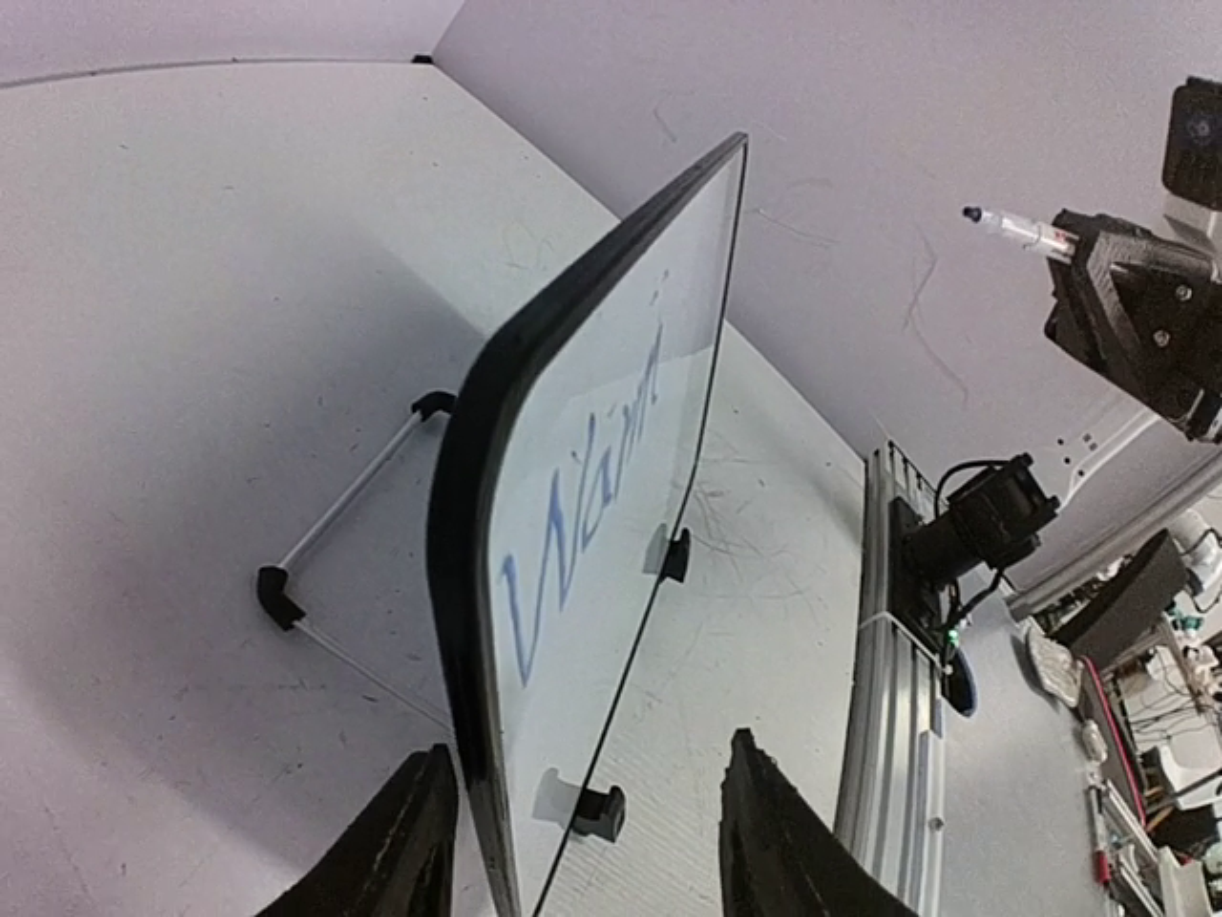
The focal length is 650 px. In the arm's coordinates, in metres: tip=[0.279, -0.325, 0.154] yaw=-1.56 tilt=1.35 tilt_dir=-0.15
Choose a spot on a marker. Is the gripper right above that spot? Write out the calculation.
Marker: at (1037, 237)
Where the gripper would land: (338, 876)
Gap right in the picture ≈ 0.101 m
Gap up in the picture ≈ 0.144 m
Picture right, in the arm's axes = (cos(yaw), sin(yaw)) = (cos(-1.56), sin(-1.56)) = (0.011, -1.000)
Picture up, in the arm's axes = (-sin(yaw), cos(yaw)) = (1.000, 0.011)
Move = gap right · picture right + gap up · picture up = 0.101 · (0.011, -1.000) + 0.144 · (1.000, 0.011) = (0.145, -0.099) m
New position = tip + move = (0.279, -0.325) + (0.145, -0.099) = (0.424, -0.424) m
Distance to move = √(0.145² + (-0.099)²) = 0.176 m
Lined up (within 0.02 m)? 0.176 ≥ 0.02, so no
